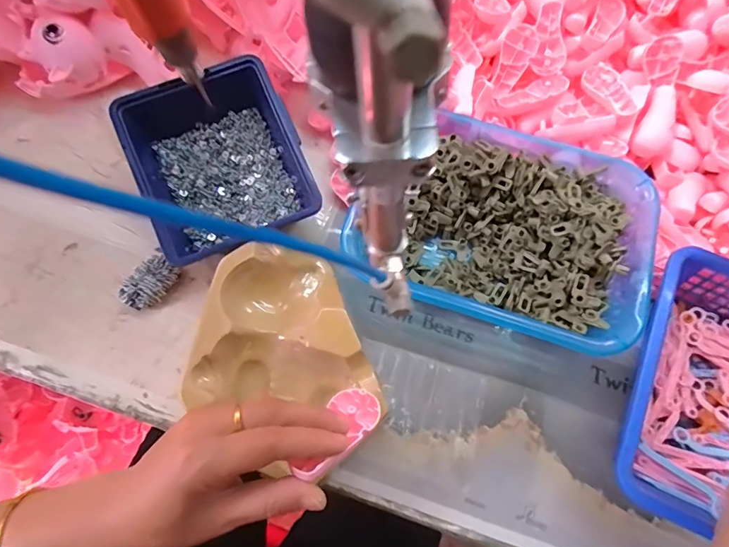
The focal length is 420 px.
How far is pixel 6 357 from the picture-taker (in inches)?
15.14

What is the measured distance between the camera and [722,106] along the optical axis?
392 mm

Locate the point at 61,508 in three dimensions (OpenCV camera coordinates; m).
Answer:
(-0.183, 0.142, 0.250)

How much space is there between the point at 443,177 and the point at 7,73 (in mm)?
464

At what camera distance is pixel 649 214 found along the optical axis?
37.8 centimetres

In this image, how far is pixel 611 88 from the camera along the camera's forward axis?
426mm

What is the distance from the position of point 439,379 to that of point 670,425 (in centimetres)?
19.5

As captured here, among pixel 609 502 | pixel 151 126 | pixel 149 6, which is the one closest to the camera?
pixel 149 6

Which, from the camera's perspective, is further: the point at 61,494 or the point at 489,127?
the point at 489,127

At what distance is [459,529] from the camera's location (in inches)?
13.67

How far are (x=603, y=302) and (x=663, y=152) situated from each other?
171 millimetres

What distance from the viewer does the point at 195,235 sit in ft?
1.32

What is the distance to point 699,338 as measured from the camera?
384 mm

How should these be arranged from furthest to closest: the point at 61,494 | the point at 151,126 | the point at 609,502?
the point at 151,126 > the point at 609,502 > the point at 61,494

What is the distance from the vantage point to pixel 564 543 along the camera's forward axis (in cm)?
34.6

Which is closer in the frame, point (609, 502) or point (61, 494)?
point (61, 494)

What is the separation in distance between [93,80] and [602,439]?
608mm

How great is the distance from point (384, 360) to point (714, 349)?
0.29 meters

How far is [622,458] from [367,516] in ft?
1.05

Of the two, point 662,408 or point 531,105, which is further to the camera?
point 531,105

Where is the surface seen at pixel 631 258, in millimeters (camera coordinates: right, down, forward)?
(233, -13, 376)

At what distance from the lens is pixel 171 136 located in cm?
41.4

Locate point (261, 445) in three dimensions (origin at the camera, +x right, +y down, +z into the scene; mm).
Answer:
(-55, 92, 224)
